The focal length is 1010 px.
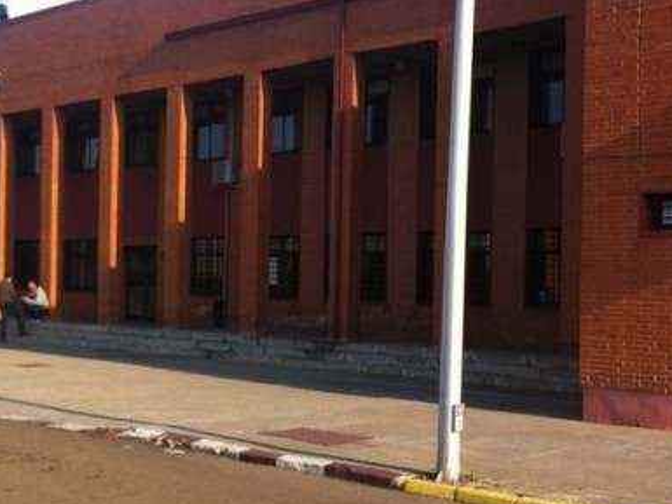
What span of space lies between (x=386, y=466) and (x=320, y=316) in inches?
530

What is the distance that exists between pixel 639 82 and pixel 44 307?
62.3 feet

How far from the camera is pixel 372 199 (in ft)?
74.3

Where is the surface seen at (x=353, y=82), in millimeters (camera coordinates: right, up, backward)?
(348, 3457, -20828)

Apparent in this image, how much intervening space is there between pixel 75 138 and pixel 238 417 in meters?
18.7

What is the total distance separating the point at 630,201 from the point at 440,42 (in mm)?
7927

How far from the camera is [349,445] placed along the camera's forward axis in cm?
1078

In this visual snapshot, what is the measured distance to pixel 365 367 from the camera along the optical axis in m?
19.5

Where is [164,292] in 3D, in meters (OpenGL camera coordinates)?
(-4.24, -1.00, -24.91)

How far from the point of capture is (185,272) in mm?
24515

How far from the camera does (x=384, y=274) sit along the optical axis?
73.5ft

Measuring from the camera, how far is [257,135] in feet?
73.8

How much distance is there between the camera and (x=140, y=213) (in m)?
27.4

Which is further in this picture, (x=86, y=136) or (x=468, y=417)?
(x=86, y=136)

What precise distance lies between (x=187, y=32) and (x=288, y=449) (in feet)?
51.3

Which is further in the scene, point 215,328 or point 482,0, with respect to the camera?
point 215,328

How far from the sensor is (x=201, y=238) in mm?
26137

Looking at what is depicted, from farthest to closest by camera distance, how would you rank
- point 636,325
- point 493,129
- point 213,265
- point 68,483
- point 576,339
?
point 213,265 > point 493,129 > point 576,339 > point 636,325 > point 68,483

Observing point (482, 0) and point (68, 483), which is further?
point (482, 0)

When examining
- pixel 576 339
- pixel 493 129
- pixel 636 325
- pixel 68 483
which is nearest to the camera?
pixel 68 483

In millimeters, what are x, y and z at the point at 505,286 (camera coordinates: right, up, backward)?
(3379, -702, -20600)

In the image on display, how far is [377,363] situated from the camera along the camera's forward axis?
19377 mm

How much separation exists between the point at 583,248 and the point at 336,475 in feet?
16.8
